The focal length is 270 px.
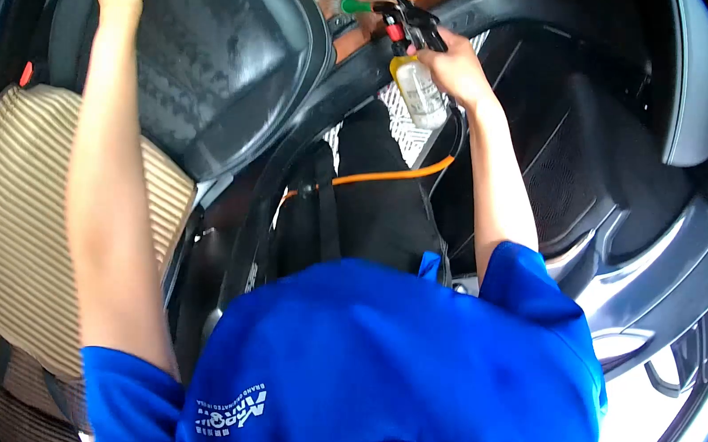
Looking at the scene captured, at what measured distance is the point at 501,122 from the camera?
267 mm

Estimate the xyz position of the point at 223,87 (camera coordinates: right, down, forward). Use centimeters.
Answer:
(-18.9, -19.4, 33.0)

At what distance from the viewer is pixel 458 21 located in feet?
1.468

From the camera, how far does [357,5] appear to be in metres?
0.396

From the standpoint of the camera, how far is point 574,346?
125 mm

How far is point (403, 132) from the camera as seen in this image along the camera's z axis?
1.196 metres

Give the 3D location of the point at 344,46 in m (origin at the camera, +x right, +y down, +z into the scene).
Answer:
(-0.019, -0.364, 0.486)

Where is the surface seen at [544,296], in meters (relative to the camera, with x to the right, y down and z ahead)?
(0.154, 0.061, 0.176)

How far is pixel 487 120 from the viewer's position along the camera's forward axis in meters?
0.263

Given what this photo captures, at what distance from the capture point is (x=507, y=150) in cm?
27.3

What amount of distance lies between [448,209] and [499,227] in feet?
1.152

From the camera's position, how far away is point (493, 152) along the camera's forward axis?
0.270m

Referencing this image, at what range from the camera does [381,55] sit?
544mm

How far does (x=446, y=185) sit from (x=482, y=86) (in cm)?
37.0
